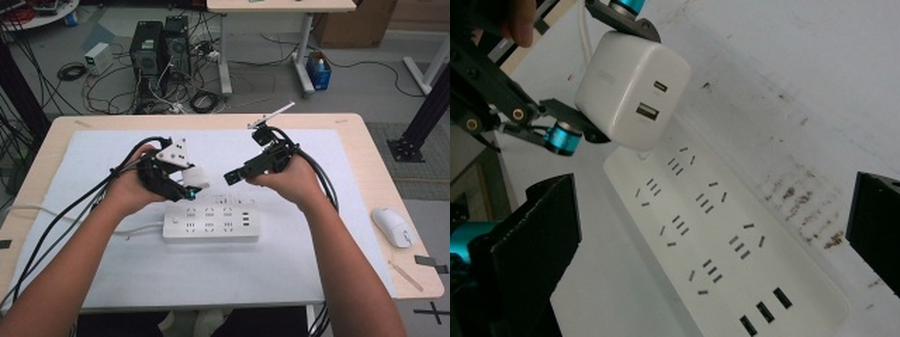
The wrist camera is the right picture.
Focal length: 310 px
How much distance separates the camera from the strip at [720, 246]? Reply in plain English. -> Close to 21.3 centimetres.
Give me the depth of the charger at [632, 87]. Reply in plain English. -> It's about 12.8 centimetres away.
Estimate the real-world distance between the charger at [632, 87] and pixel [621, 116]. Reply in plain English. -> Close to 1.3 centimetres.
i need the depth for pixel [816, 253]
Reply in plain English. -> It's about 20.9 centimetres away.
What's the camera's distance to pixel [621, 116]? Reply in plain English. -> Close to 13.1 centimetres.
